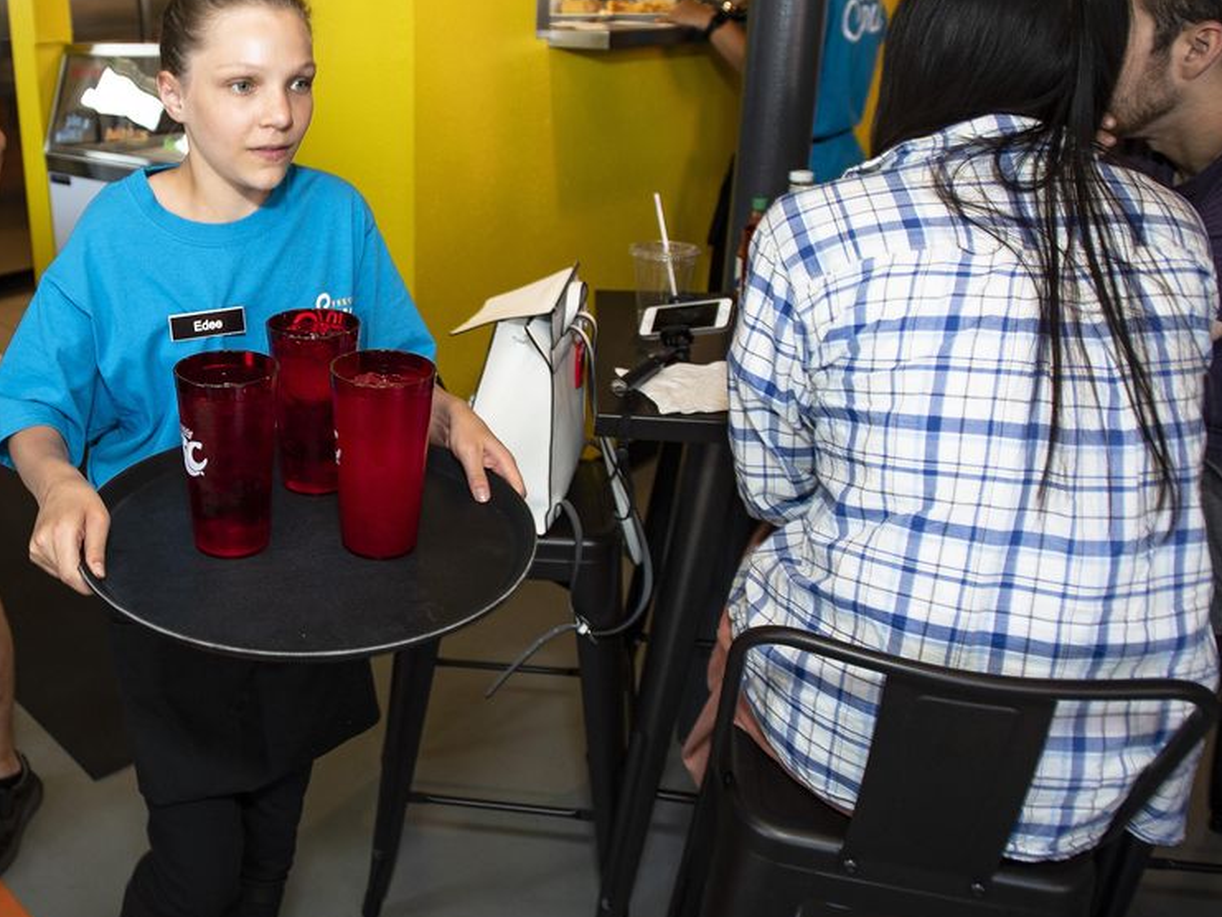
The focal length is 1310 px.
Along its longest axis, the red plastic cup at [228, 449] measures one hundred fifty-five millimetres.
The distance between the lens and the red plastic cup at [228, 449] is nine hundred seventy-eight millimetres.
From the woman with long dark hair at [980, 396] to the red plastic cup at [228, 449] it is six hundred four millimetres.
